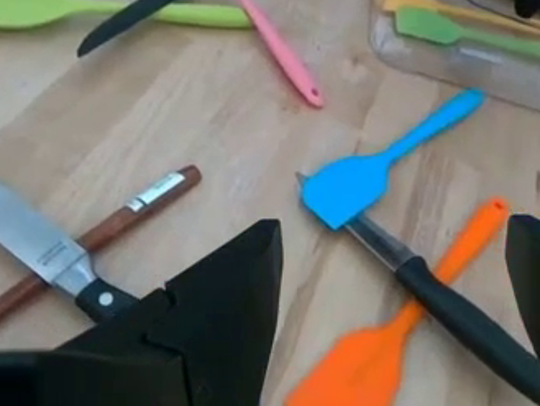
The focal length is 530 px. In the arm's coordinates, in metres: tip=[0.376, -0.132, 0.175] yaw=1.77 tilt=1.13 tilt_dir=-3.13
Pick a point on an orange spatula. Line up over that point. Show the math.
Orange spatula: at (376, 350)
Where the gripper would land: below the image
Gap right in the image ≈ 0.075 m
Gap up in the image ≈ 0.048 m
Image right, in the arm's axes = (cos(yaw), sin(yaw)) = (cos(1.77), sin(1.77)) = (-0.198, 0.980)
Image up, in the arm's axes = (-sin(yaw), cos(yaw)) = (-0.980, -0.198)
Move = gap right · image right + gap up · image up = 0.075 · (-0.198, 0.980) + 0.048 · (-0.980, -0.198) = (-0.062, 0.064) m
New position = tip + move = (0.376, -0.132) + (-0.062, 0.064) = (0.314, -0.068) m
Distance to move = √((-0.062)² + 0.064²) = 0.089 m
Lined up before the move (within 0.02 m)? 0.089 ≥ 0.02, so no
